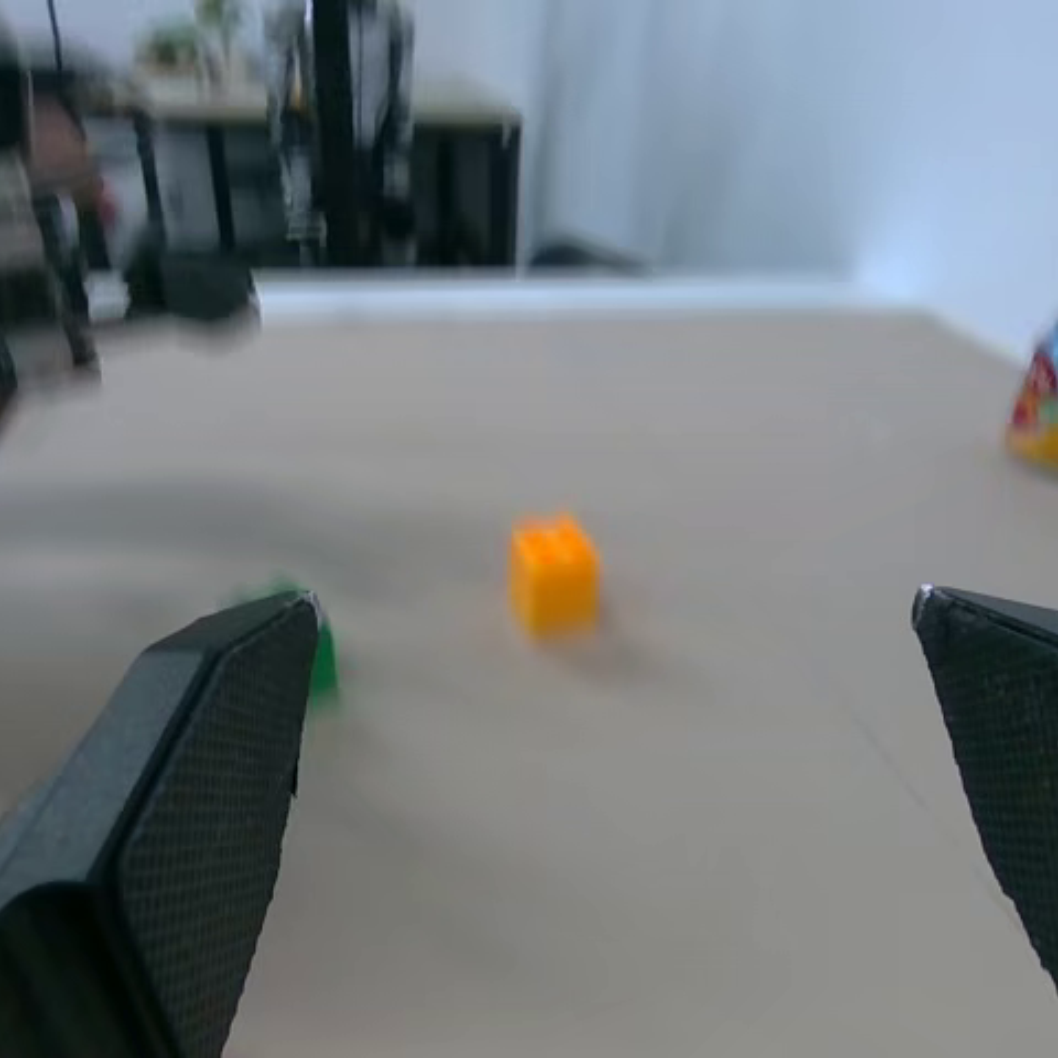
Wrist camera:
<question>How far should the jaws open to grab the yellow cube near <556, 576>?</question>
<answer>1.5 in.</answer>
